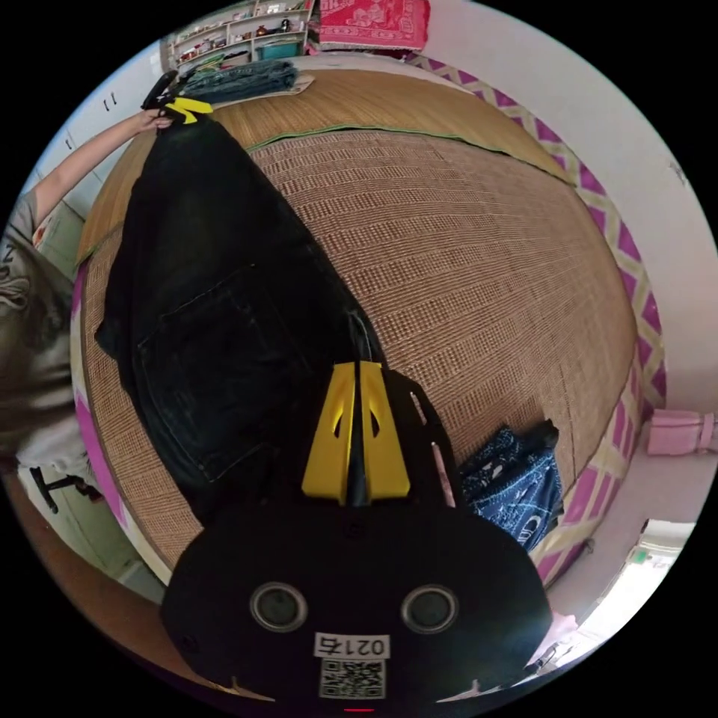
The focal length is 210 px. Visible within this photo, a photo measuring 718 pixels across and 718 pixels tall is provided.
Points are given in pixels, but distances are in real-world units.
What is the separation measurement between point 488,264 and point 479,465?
38.6 centimetres

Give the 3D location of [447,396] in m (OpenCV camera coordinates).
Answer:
(0.135, 0.048, 0.319)

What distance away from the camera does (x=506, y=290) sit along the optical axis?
1.215 ft

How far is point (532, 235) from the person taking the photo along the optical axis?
0.421 metres

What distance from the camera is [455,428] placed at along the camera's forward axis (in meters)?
0.315

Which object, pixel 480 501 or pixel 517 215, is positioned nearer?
pixel 480 501

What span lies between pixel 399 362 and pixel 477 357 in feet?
0.488

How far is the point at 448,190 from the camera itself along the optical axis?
1.237 feet

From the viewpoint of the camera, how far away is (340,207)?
0.322m

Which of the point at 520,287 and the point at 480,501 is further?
the point at 520,287

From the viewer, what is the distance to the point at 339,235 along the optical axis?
31.4cm

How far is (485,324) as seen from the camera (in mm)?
348

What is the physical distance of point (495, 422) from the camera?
1.085 ft

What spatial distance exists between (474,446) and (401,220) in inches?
16.74

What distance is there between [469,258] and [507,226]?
0.723ft

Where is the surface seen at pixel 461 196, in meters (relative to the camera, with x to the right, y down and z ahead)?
(0.236, -0.405, 0.382)

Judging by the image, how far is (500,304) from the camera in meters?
0.362

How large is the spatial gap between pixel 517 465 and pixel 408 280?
36.1cm

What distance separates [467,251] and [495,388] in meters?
0.271

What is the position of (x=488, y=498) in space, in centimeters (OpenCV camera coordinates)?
(19.2, 20.2, 25.3)
